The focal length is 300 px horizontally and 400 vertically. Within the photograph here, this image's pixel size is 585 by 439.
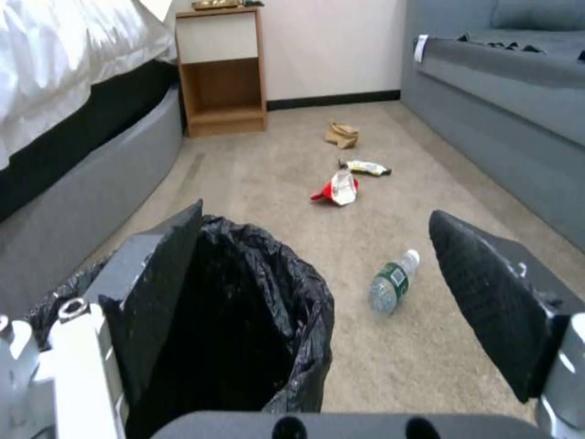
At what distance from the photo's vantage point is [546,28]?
3.974 ft

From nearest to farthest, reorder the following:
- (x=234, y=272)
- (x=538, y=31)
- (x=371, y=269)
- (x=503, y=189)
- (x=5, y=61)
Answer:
(x=234, y=272) → (x=5, y=61) → (x=371, y=269) → (x=503, y=189) → (x=538, y=31)

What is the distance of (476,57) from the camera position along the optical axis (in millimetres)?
1035

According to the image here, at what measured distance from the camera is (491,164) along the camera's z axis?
1.01m

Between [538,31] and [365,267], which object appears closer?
[365,267]

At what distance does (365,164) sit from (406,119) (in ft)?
1.98

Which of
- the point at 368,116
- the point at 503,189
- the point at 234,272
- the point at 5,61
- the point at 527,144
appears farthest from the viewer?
the point at 368,116

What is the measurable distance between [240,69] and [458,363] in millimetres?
1509

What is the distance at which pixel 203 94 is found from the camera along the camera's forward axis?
168.0cm

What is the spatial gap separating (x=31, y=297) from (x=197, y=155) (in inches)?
30.86

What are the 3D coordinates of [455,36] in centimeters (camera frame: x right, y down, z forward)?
(68.6, -57.9, 124.7)

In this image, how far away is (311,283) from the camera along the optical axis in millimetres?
260

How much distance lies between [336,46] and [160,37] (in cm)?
97.9

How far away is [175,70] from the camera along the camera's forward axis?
149.6cm

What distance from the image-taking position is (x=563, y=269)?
688 millimetres

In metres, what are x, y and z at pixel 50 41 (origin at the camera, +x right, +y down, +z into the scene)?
(-0.503, -0.278, 0.611)

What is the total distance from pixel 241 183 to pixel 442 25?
4.134 ft

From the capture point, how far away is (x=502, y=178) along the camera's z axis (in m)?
0.97

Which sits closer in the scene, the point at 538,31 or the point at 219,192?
the point at 219,192

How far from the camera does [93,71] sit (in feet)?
2.57

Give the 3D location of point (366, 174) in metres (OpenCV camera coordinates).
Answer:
(0.273, -0.127, 1.105)

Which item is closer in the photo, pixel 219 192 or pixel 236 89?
pixel 219 192

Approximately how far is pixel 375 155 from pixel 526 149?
0.50 meters
